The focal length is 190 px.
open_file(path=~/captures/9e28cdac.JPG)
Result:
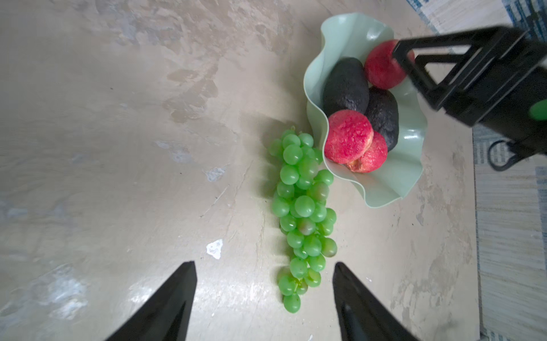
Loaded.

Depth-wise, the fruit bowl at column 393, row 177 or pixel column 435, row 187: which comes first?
The fruit bowl at column 393, row 177

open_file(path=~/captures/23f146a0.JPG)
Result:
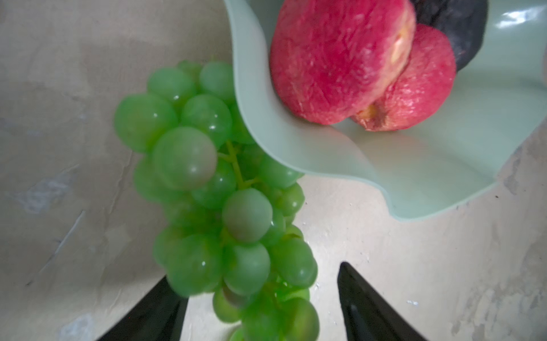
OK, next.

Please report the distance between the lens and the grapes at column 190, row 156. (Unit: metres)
Approx. 0.058 meters

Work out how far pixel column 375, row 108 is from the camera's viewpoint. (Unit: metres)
Approx. 0.112 meters

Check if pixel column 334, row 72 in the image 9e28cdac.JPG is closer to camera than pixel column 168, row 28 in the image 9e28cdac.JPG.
Nope

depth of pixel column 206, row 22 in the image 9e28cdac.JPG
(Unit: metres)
Approx. 0.207 meters

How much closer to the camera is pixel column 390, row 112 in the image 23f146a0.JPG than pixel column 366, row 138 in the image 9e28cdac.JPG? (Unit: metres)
0.098 meters

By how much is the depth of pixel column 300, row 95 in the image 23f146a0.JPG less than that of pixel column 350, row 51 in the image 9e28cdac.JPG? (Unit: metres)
0.187 meters

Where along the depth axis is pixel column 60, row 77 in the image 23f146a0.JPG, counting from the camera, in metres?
Approx. 0.096 meters

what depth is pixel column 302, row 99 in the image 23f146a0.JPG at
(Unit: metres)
Approx. 0.083 meters

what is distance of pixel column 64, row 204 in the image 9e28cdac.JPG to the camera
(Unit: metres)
Approx. 0.141 meters

